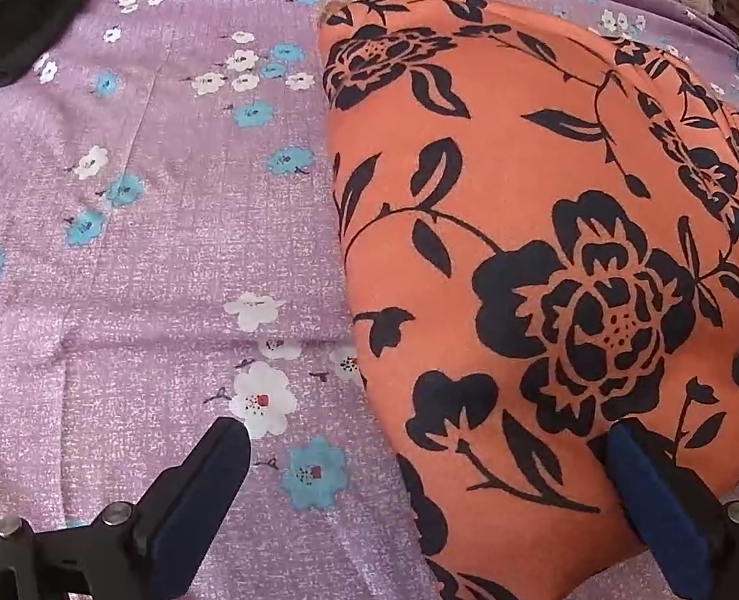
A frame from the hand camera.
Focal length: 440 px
(1) which of the surface at [190, 81] and the surface at [652, 337] does the camera see from farther away
Solution: the surface at [190, 81]
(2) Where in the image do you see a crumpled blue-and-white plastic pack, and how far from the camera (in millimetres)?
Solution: not found
